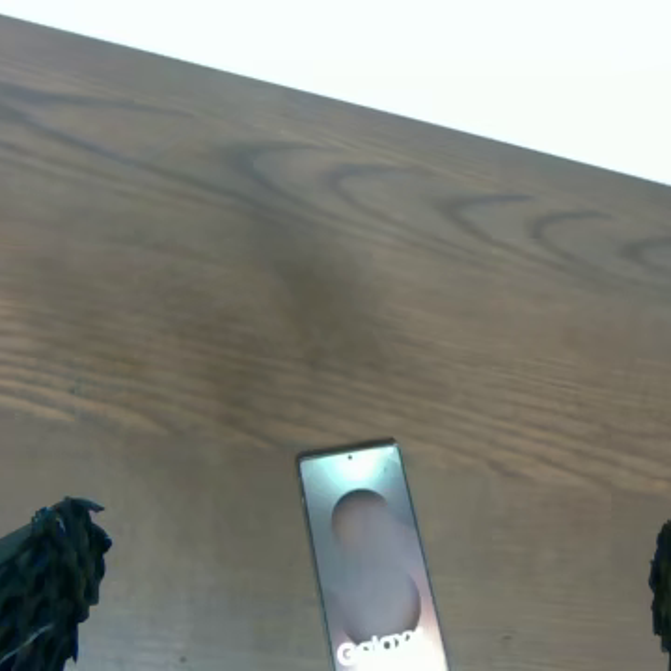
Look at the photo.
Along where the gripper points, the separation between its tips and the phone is 253 millimetres.
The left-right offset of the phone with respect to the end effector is 11 millimetres left.
